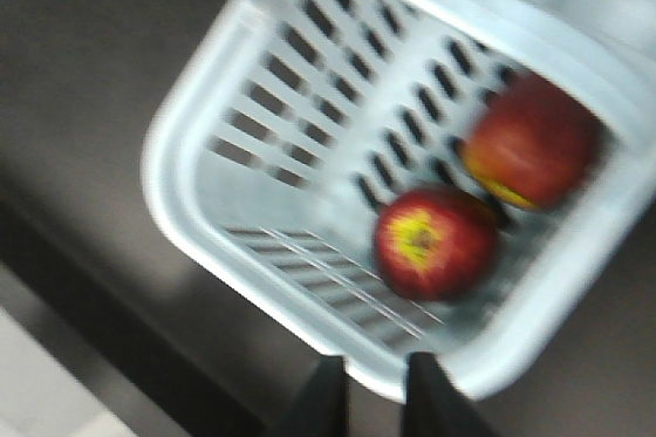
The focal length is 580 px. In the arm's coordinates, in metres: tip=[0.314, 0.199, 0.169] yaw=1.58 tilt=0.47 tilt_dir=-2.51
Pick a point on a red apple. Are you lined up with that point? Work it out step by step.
Red apple: at (436, 236)
Spot straight below the gripper: (373, 402)
Gap right in the picture: about -0.019 m, after correcting for the viewing angle (in raw pixels, the point is right of the landing spot)
Gap up in the picture: about 0.043 m
Picture right, in the arm's axes = (cos(yaw), sin(yaw)) = (cos(1.58), sin(1.58)) = (-0.009, 1.000)
Picture up, in the arm's axes = (-sin(yaw), cos(yaw)) = (-1.000, -0.009)
Move = gap right * picture right + gap up * picture up = -0.019 * (-0.009, 1.000) + 0.043 * (-1.000, -0.009) = (-0.043, -0.019) m
New position = tip + move = (0.314, 0.199) + (-0.043, -0.019) = (0.271, 0.180) m
Distance to move = sqrt((-0.043)^2 + (-0.019)^2) = 0.047 m
Lined up (within 0.02 m)? 0.047 >= 0.02, so no
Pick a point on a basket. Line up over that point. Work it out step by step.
Basket: at (319, 101)
Spot straight below the gripper: (373, 402)
Gap right in the picture: about -0.092 m
Gap up in the picture: about 0.122 m
Picture right, in the arm's axes = (cos(yaw), sin(yaw)) = (cos(1.58), sin(1.58)) = (-0.009, 1.000)
Picture up, in the arm's axes = (-sin(yaw), cos(yaw)) = (-1.000, -0.009)
Move = gap right * picture right + gap up * picture up = -0.092 * (-0.009, 1.000) + 0.122 * (-1.000, -0.009) = (-0.121, -0.093) m
New position = tip + move = (0.314, 0.199) + (-0.121, -0.093) = (0.193, 0.106) m
Distance to move = sqrt((-0.121)^2 + (-0.093)^2) = 0.153 m
Already lined up (within 0.02 m)? 0.153 >= 0.02, so no
